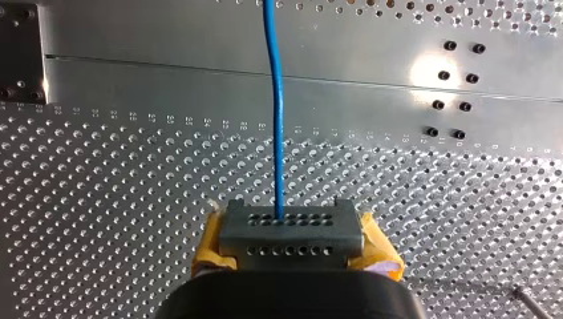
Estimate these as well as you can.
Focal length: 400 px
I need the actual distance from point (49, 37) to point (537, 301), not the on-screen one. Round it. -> Just about 65 cm.
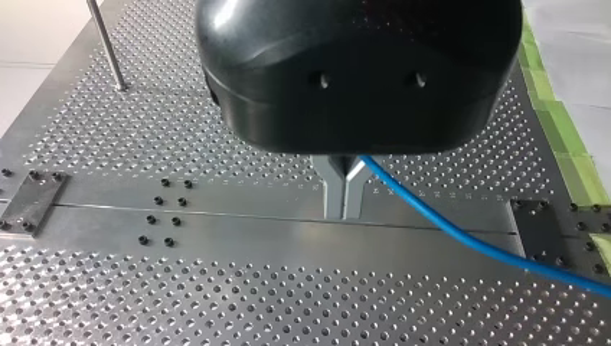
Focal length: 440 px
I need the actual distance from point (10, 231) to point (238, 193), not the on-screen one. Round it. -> Just about 27 cm.
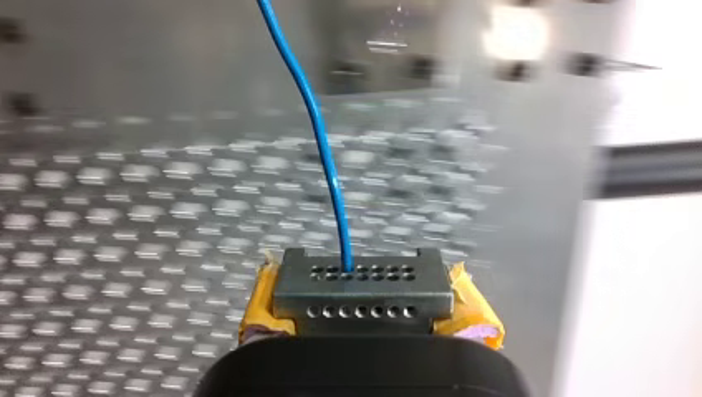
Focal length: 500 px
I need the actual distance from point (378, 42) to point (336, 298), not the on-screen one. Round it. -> Just about 13 cm.
